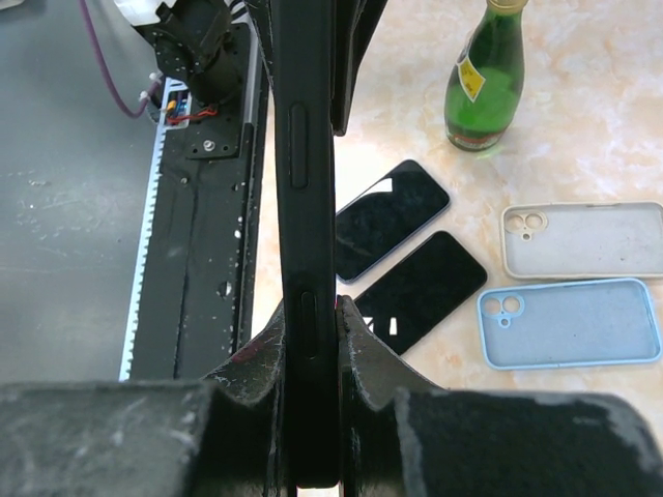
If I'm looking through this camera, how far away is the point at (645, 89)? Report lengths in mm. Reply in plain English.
From where the picture was taken, the point at (645, 89) is about 425 mm away.

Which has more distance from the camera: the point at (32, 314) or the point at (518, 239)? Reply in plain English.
Between the point at (518, 239) and the point at (32, 314), the more distant from the lens is the point at (32, 314).

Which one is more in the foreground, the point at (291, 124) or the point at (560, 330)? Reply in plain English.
Looking at the point at (291, 124) and the point at (560, 330), the camera sits closer to the point at (291, 124).

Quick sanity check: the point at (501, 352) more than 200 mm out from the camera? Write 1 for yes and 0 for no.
1

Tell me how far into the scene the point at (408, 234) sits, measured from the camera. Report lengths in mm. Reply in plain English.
Along the camera's viewing axis, the point at (408, 234) is 424 mm out.

